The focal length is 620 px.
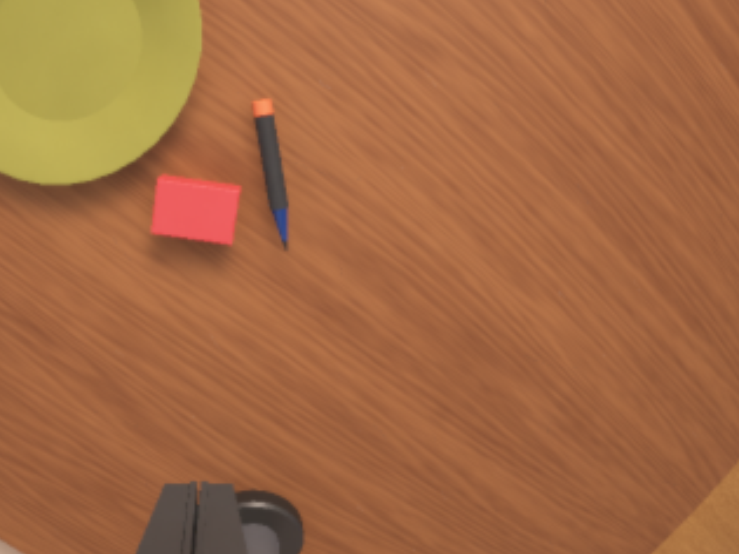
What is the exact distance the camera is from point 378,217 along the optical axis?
450mm

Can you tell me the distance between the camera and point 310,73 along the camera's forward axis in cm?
41.1

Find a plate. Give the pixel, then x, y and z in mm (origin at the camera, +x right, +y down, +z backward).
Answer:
[64, 43], at (-205, -164, -366)

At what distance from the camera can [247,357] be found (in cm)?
46.4

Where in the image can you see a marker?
(273, 165)

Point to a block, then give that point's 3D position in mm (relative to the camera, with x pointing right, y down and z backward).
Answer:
[195,210], at (-115, -45, -399)

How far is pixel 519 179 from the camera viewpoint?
0.462m
